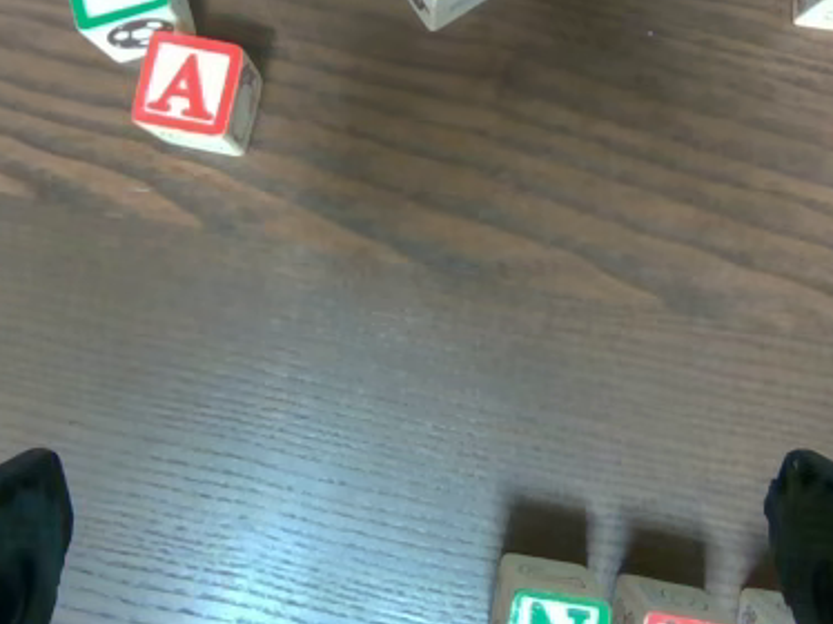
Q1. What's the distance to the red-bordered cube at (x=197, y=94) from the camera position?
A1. 22.2cm

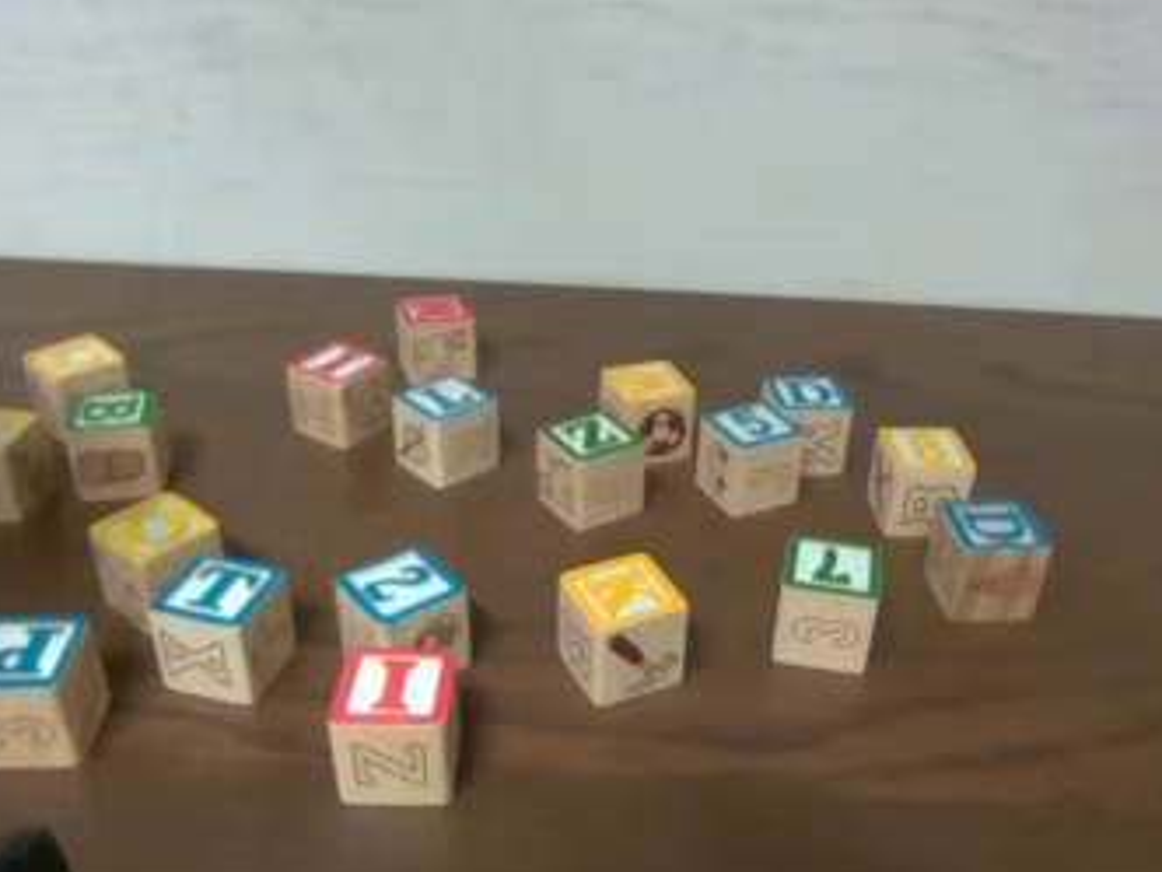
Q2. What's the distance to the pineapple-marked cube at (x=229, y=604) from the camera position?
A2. 32.5cm

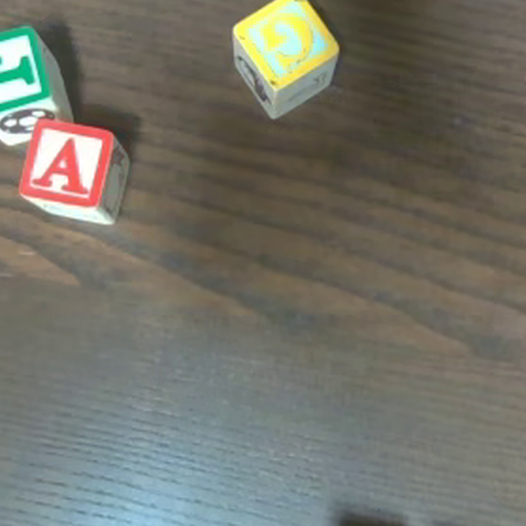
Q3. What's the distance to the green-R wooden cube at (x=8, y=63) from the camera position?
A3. 22.6cm

